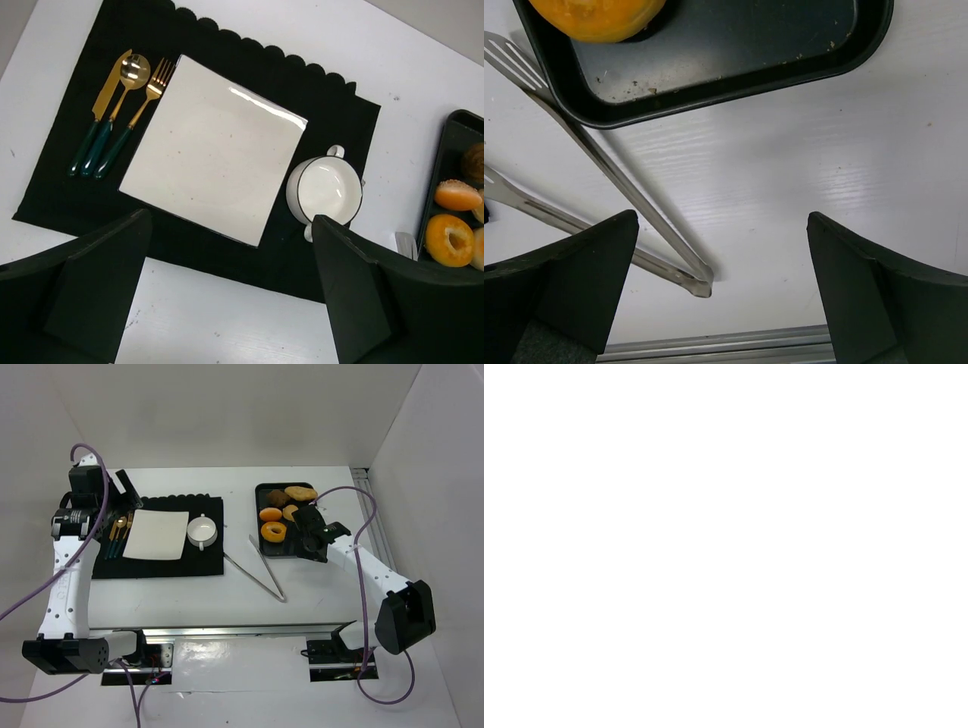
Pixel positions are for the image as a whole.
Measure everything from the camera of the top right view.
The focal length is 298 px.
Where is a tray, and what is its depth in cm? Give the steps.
Position in the image: (733, 75)
Edge pixels: (543, 64), (861, 64)
Size in the image = 861 - 543 = 318 px
Real size ≈ 22.2 cm
Distance = focal length × real size / size in the image = 298 × 22.2 / 318 = 20.8 cm
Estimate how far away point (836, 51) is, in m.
0.209
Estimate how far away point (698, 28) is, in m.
0.214
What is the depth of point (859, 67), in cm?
21.5
